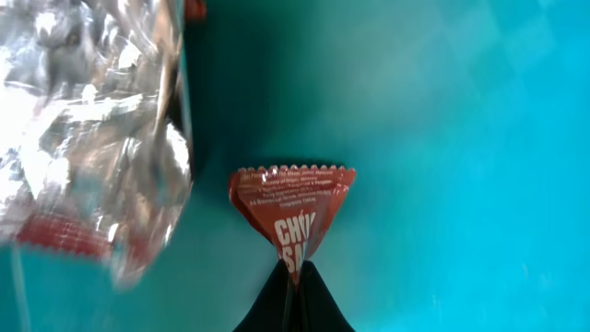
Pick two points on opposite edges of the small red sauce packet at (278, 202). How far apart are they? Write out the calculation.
Real size ≈ 3.5 cm
Edge pixels: (232, 176), (327, 229)
Size in the image = sqrt((327 - 232)^2 + (229 - 176)^2) = 109 px
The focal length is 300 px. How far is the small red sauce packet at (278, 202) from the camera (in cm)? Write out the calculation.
Depth = focal length * real size / size in the image = 300 * 3.5 / 109 = 9.6 cm
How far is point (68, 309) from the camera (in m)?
0.117
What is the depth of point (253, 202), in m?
0.093
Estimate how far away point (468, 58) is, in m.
0.091
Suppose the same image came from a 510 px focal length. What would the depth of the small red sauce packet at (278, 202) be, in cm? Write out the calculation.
Depth = focal length * real size / size in the image = 510 * 3.5 / 109 = 16.4 cm
